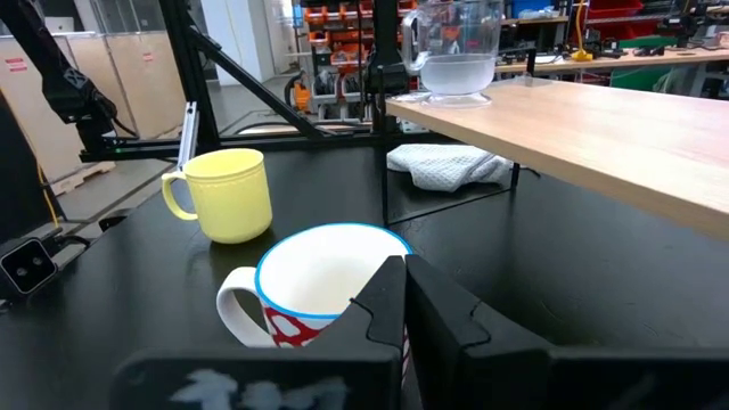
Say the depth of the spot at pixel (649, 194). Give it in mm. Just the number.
160
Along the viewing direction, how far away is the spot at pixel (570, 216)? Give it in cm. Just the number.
43.8
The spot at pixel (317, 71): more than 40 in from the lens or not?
yes
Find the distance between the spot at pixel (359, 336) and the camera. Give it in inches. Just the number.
2.4
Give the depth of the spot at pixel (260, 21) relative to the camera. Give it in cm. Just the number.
453.5
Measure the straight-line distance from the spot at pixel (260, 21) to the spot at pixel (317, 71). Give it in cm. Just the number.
286.5
